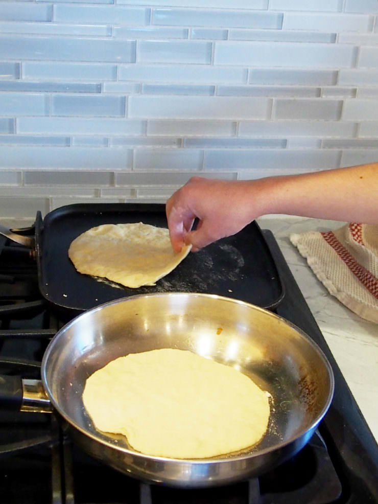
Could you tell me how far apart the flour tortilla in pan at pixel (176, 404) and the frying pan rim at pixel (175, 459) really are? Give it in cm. 12.3
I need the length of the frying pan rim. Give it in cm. 26.7
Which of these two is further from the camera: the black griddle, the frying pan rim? black griddle
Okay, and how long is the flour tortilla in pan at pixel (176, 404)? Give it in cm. 18.4
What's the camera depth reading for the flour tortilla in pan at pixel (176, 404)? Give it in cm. 89.5
